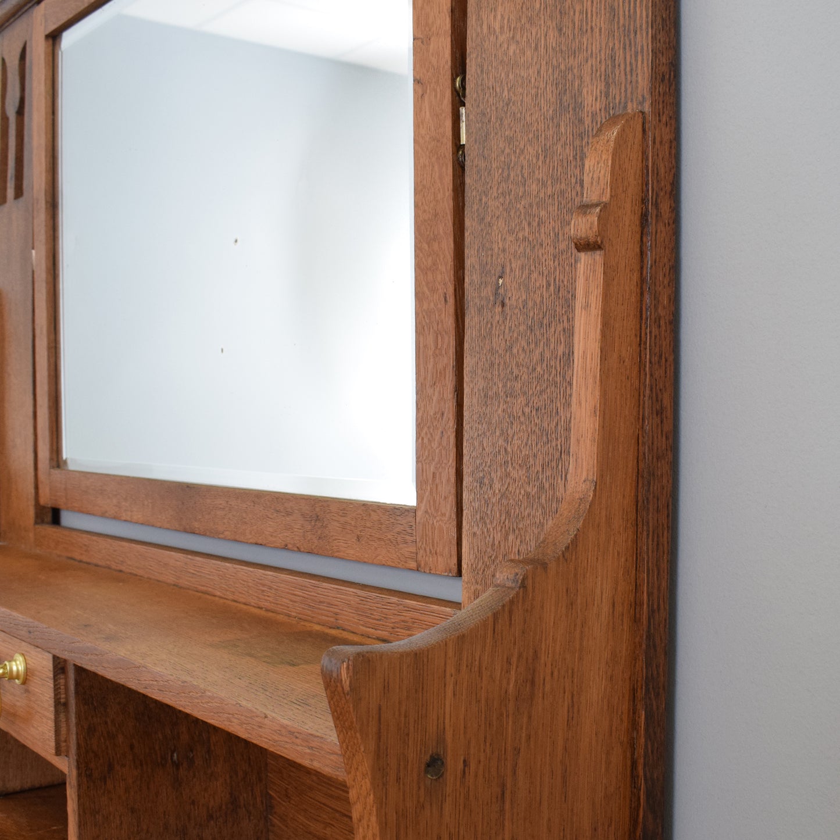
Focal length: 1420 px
Input: Find the depth of the brass hinge.
Output: Roughly 76.8 cm.
Input: So how long's the brass hinge?
Output: Around 5.0 cm long.
